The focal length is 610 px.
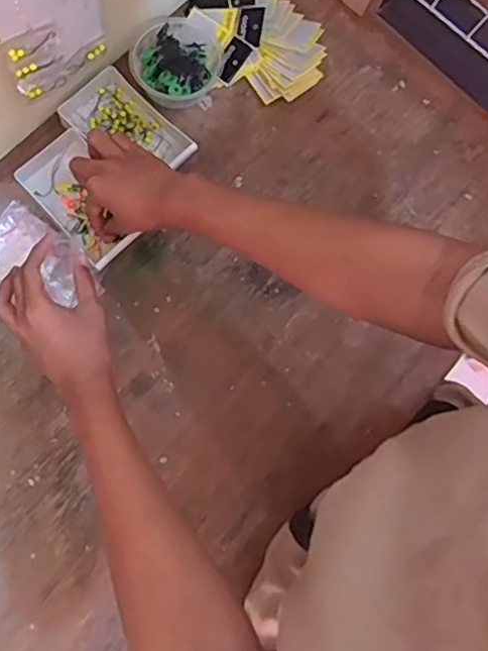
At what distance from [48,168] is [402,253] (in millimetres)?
394

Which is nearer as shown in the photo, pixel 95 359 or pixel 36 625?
pixel 95 359

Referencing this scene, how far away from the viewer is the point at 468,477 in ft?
1.24

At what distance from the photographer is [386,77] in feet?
2.34

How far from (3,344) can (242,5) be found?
46.0cm

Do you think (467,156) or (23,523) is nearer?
(23,523)

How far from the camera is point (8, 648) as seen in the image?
586 millimetres

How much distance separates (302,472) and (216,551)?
0.11m

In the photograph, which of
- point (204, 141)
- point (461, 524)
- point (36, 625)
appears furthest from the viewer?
point (204, 141)

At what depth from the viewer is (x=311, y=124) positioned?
679mm

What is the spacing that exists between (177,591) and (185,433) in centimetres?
22.2

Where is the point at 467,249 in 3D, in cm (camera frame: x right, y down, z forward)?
(14.3, -5.4, 42.0)

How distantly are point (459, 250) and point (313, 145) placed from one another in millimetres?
312

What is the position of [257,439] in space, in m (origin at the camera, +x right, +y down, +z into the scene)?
(0.009, 0.103, 0.654)

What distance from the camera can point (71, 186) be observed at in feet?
2.08

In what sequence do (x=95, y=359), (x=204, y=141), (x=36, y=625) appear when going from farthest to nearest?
1. (x=204, y=141)
2. (x=36, y=625)
3. (x=95, y=359)

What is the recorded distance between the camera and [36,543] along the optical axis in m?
0.60

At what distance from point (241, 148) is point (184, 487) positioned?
35.5cm

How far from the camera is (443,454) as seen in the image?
0.41m

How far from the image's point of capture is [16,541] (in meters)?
0.60

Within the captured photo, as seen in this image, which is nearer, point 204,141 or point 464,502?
point 464,502

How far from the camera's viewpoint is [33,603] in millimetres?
592

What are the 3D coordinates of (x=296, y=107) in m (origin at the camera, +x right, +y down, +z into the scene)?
(0.061, -0.251, 0.674)
